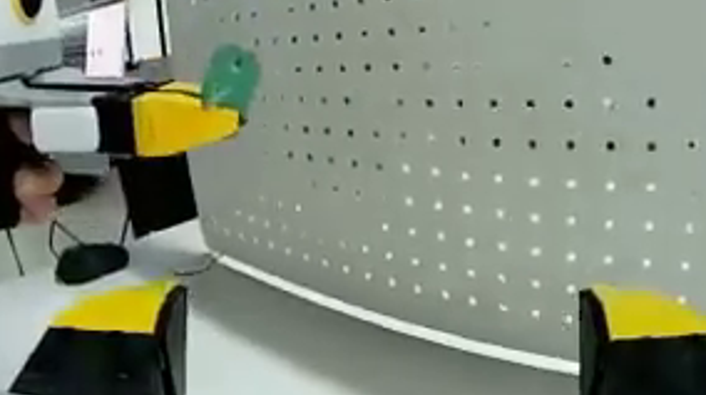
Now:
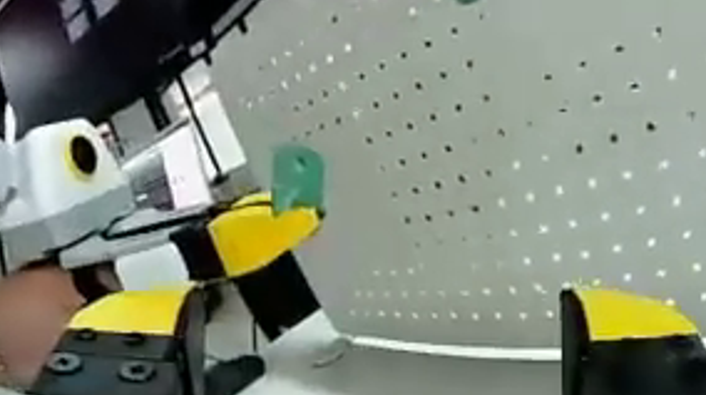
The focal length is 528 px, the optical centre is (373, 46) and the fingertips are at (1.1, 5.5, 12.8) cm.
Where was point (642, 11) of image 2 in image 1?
[600, 36]
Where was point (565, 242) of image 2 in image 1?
[455, 225]
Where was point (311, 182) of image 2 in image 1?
[243, 87]
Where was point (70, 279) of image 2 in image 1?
out of view
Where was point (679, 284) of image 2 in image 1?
[549, 299]
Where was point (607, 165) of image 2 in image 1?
[518, 166]
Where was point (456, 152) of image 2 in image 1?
[379, 107]
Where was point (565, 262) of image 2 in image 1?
[448, 243]
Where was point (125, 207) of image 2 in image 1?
[53, 60]
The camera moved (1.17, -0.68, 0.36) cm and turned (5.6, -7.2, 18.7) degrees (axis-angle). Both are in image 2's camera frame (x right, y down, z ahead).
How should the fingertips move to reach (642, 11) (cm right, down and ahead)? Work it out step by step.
In image 1: (600, 36)
Lens distortion: too large to triangulate
Depth ~ 26.7 cm
Right of the camera ~ 15.0 cm
Down from the camera ~ -2.0 cm
From the fingertips = (right, down, depth) - fingertips = (15.0, -2.0, 26.7) - (1.1, 5.5, 12.8) = (13.9, -7.5, 13.9) cm
Between the fingers? no
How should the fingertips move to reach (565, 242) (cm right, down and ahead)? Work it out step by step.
In image 1: (455, 225)
Lens distortion: too large to triangulate
Depth ~ 33.6 cm
Right of the camera ~ 13.5 cm
Down from the camera ~ 13.8 cm
From the fingertips = (right, down, depth) - fingertips = (13.5, 13.8, 33.6) - (1.1, 5.5, 12.8) = (12.4, 8.3, 20.8) cm
Between the fingers? no
